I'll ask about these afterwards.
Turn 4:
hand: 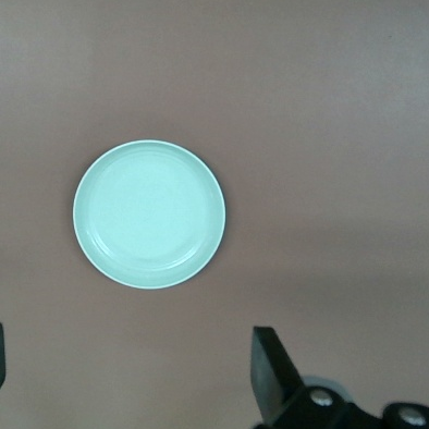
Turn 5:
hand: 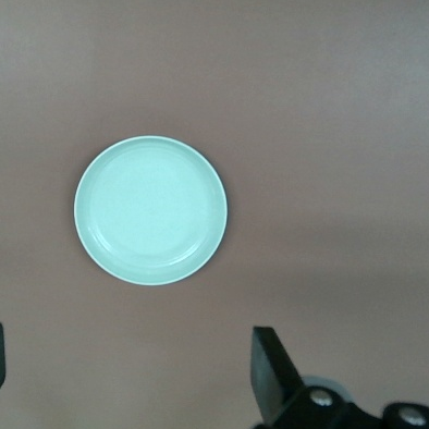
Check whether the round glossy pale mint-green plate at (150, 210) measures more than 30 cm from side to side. No.
